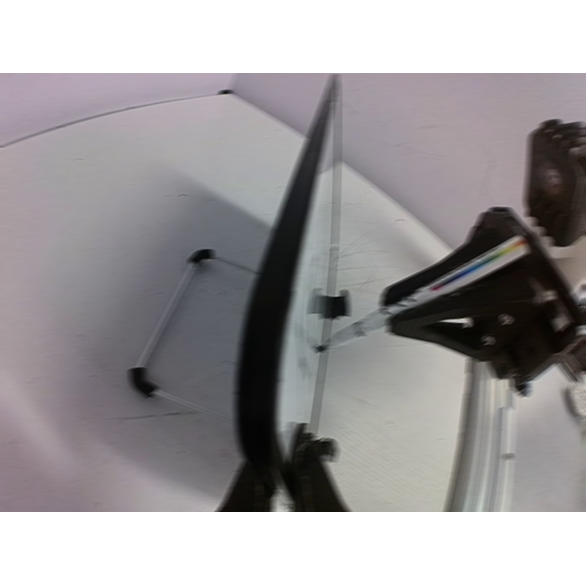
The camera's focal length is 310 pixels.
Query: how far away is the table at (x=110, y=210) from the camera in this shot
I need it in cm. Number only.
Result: 30
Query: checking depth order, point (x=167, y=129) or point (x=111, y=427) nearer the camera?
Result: point (x=111, y=427)
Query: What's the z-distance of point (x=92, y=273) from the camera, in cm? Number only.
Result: 25
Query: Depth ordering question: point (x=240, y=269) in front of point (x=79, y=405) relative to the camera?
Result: no
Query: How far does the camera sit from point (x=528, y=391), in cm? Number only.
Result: 42
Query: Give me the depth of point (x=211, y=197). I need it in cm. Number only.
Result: 39
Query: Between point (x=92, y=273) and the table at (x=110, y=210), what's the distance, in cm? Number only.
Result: 9
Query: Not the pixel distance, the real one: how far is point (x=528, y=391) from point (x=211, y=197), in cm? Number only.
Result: 61
